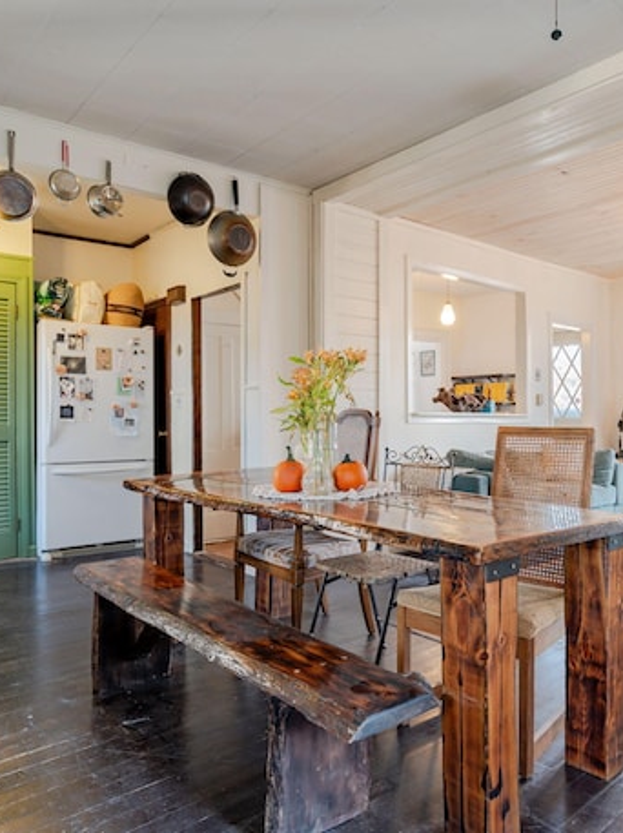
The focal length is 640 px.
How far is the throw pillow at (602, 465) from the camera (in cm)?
537.9
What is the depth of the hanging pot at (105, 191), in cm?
360.2
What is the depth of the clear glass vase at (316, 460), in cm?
229.7
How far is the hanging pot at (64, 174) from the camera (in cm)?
343.4
